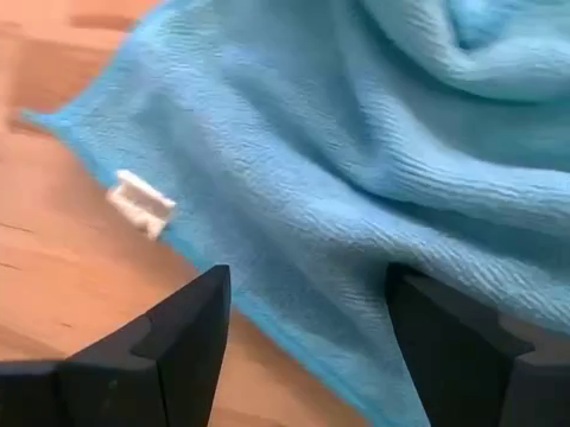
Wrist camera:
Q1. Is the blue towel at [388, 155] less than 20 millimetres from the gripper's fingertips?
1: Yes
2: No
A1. 2

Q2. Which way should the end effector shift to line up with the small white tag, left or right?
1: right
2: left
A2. 2

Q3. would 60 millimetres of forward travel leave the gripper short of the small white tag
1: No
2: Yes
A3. 1

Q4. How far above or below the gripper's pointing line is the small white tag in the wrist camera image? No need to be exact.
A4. 14 millimetres up

